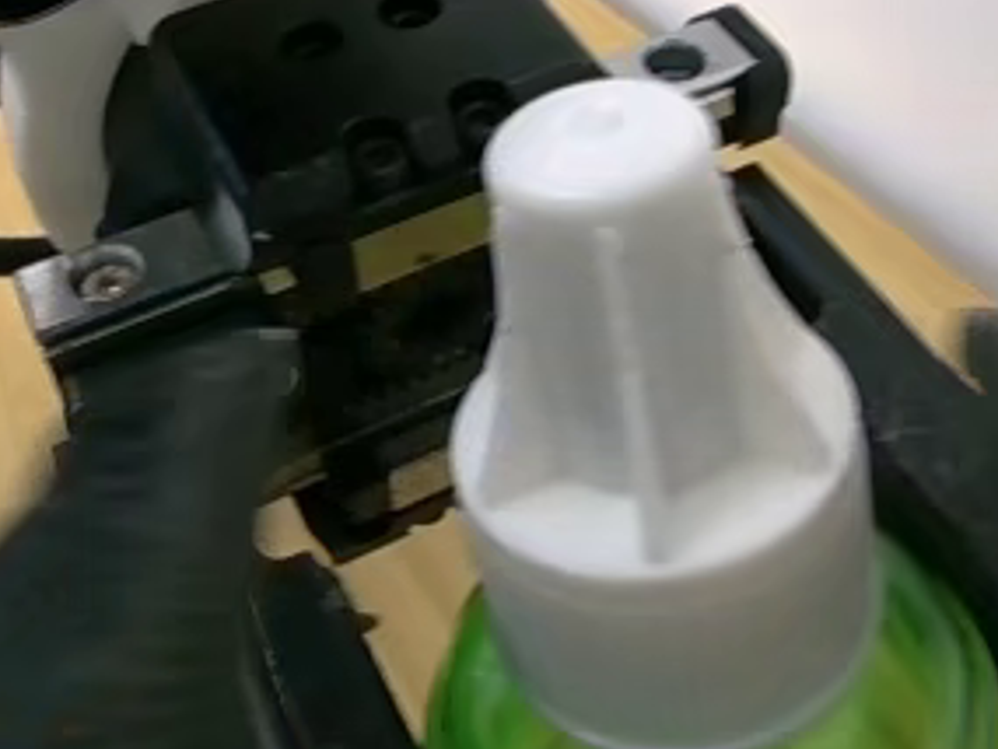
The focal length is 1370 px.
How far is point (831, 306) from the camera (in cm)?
11.5
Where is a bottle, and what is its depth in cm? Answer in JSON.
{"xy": [716, 733], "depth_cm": 8.8}
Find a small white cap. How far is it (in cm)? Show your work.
Location: (656, 453)
Endpoints: (455, 474), (846, 377)
Size in pixels = √((846 − 455)² + (474 − 377)²) = 403 px
Actual size ≈ 2.5 cm
Depth = focal length × actual size / size in pixels = 1370 × 2.5 / 403 = 8.5 cm
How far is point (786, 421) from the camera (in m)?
0.08
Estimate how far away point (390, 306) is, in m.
0.13
